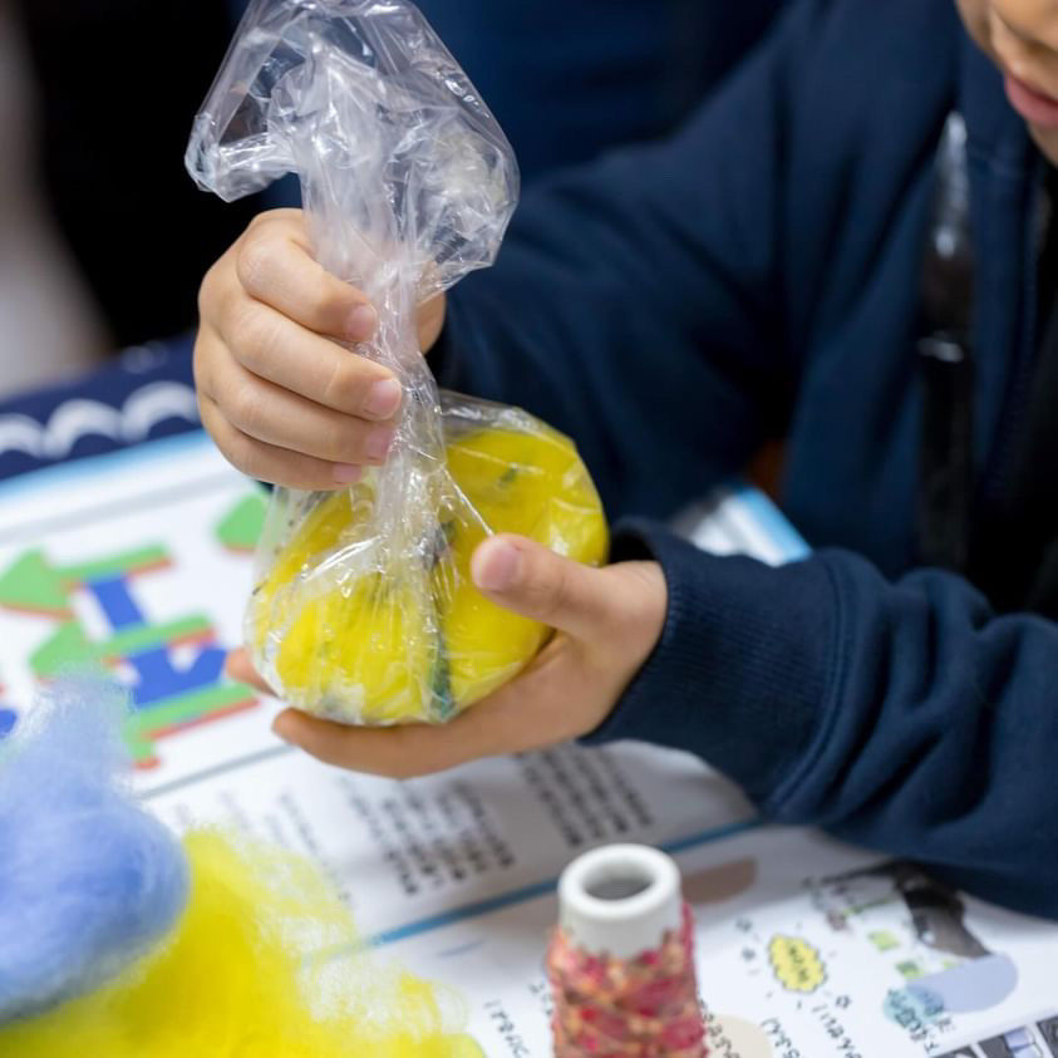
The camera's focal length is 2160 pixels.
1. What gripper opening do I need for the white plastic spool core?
0.030 metres
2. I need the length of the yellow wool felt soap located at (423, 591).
0.115 metres
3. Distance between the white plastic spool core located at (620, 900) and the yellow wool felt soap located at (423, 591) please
0.156 metres
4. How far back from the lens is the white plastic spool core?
0.515 metres
